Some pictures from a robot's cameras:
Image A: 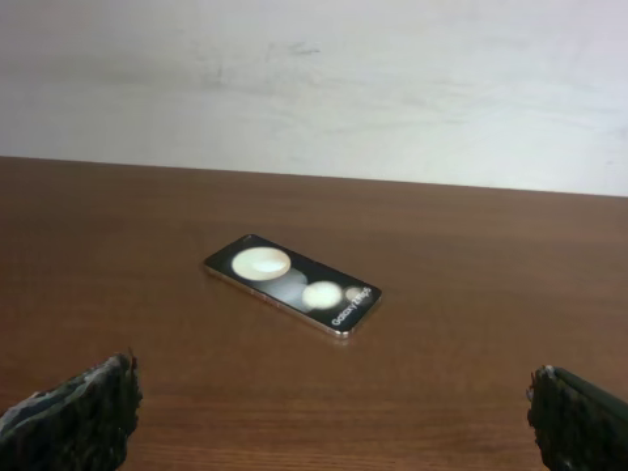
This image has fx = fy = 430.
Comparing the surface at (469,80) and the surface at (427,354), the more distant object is the surface at (469,80).
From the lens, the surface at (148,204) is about 54 cm away.
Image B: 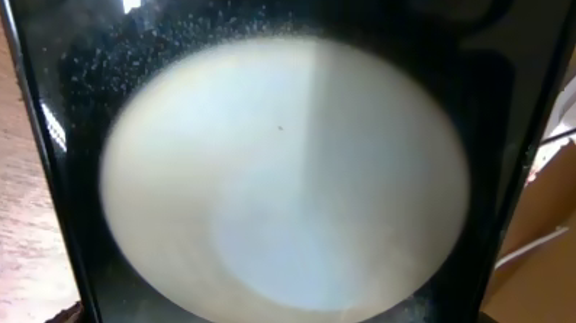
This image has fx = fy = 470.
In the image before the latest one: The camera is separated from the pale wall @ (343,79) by 55 cm.
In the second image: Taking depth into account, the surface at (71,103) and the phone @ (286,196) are 3 cm apart.
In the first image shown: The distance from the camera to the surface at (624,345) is 34 cm.
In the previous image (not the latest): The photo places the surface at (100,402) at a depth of 8 cm.
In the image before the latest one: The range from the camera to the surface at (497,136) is 58 cm.
